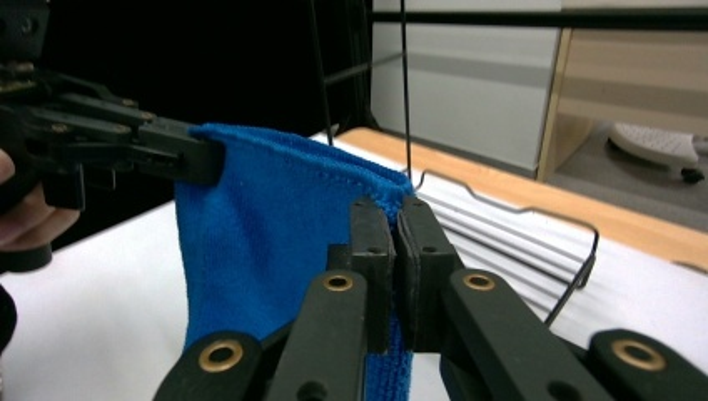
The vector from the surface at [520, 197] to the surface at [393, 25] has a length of 1441 millimetres.
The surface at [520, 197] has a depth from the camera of 481 millimetres.
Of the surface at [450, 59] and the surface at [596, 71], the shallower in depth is the surface at [596, 71].
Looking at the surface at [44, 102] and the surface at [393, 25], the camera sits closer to the surface at [44, 102].
